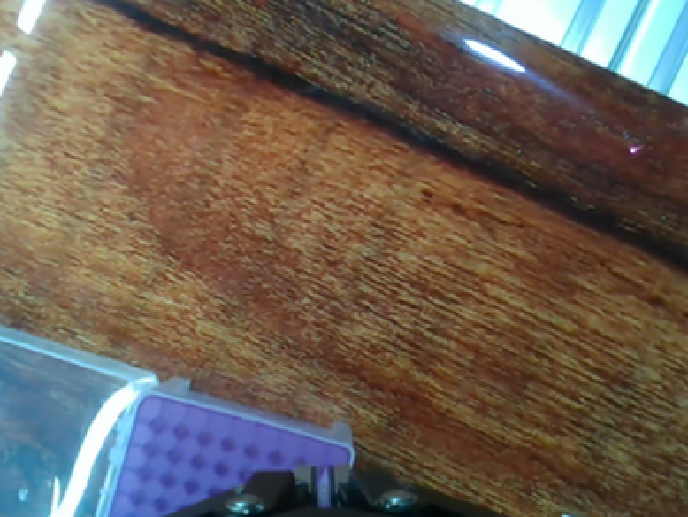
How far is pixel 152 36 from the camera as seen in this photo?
34.0cm

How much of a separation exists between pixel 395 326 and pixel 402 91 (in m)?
0.10

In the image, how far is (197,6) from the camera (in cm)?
34.0

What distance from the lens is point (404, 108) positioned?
0.34 metres

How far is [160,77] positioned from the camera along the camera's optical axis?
0.34 m

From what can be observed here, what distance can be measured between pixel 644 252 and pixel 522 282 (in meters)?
0.05

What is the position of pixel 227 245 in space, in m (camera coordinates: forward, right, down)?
(0.338, -0.050, -0.006)

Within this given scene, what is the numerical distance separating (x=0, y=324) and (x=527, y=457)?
9.01 inches

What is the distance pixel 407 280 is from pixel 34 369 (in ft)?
0.53

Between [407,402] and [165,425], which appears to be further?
[407,402]

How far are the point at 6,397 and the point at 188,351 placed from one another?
7.9 cm

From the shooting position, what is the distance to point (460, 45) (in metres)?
0.34

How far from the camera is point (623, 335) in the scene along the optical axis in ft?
1.09

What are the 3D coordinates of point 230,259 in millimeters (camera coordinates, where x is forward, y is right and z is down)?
(338, -48, 0)

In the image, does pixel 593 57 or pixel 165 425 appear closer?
pixel 165 425

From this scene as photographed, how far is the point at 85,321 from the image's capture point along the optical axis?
1.109 ft

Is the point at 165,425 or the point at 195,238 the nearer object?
the point at 165,425

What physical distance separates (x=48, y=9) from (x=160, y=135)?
7.2cm

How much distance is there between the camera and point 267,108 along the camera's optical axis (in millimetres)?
339

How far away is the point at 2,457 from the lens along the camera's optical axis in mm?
336

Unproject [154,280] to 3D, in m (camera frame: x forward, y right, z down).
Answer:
(0.338, -0.080, 0.009)
